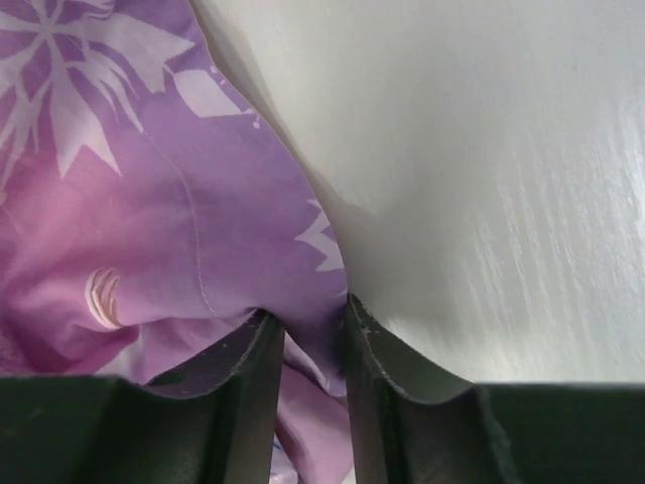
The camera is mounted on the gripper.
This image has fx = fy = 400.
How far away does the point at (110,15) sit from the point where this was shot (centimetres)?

Around 13.3 centimetres

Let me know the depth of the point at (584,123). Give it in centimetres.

Around 9.6 centimetres

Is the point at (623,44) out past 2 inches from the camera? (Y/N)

Y

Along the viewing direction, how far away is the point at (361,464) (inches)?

Around 3.4 inches

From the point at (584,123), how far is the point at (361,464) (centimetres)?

Around 9.7 centimetres

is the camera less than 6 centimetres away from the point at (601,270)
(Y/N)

N

